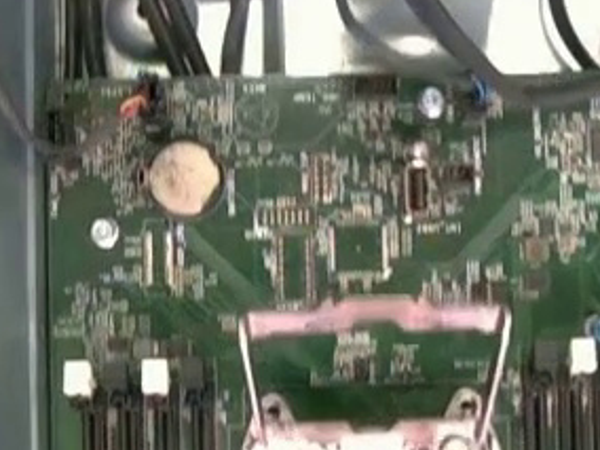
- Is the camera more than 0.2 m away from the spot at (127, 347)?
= yes
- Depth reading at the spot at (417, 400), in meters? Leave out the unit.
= 0.24
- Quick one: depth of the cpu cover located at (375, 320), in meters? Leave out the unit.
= 0.24
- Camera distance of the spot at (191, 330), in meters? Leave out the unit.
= 0.24
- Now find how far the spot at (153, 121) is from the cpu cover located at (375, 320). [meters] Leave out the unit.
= 0.08
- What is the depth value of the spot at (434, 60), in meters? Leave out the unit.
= 0.25
